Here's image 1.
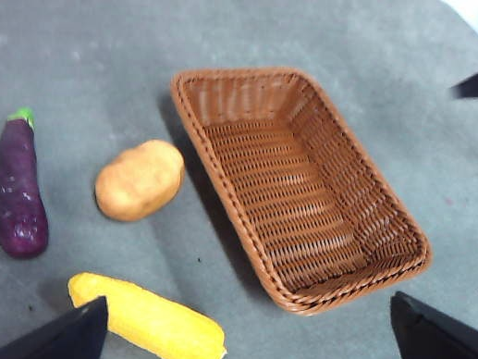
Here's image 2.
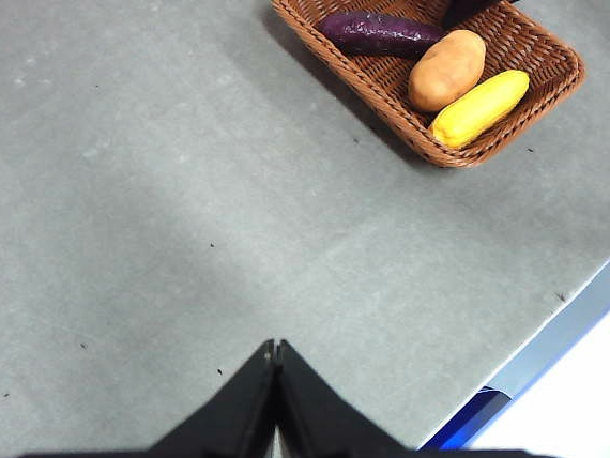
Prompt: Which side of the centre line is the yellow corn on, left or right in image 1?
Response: left

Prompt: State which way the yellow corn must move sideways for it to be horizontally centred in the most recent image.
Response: left

